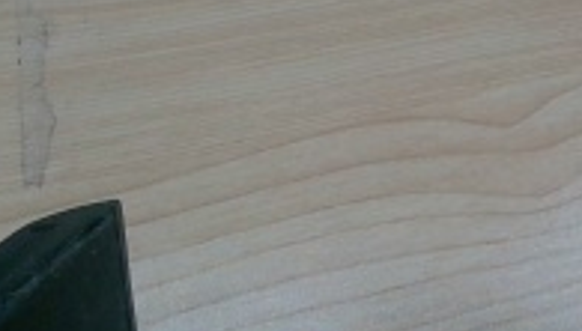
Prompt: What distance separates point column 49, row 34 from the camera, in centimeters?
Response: 21.0 cm

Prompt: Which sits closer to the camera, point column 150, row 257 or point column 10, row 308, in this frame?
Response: point column 10, row 308

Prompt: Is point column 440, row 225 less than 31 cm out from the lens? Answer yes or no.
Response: yes

